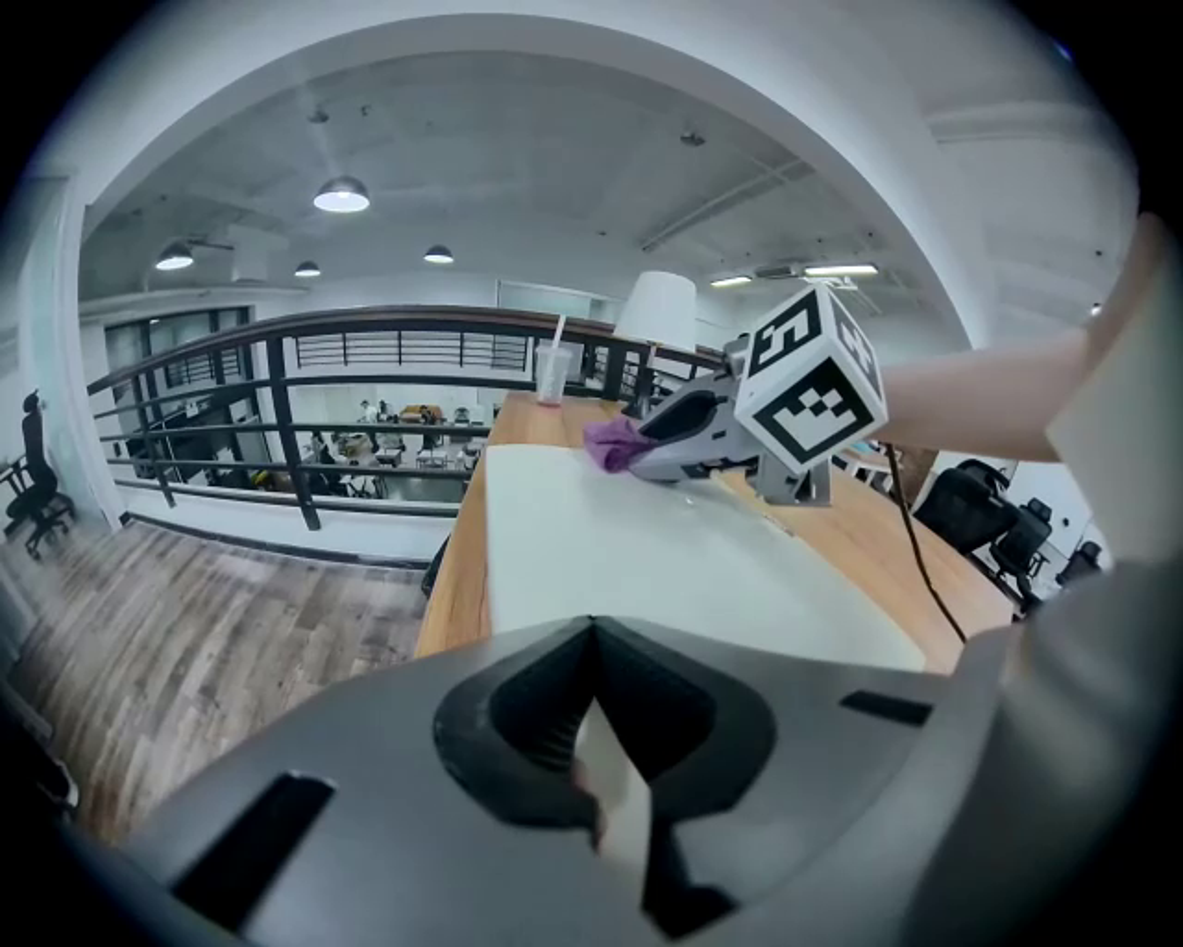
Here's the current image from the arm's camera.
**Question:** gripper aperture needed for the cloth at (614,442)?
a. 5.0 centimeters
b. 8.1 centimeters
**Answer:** a. 5.0 centimeters

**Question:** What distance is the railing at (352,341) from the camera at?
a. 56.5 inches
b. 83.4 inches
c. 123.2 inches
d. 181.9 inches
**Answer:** d. 181.9 inches

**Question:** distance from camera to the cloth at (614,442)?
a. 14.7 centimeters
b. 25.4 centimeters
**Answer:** b. 25.4 centimeters

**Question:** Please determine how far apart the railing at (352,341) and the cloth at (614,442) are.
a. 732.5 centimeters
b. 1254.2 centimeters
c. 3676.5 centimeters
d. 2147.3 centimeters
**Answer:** a. 732.5 centimeters

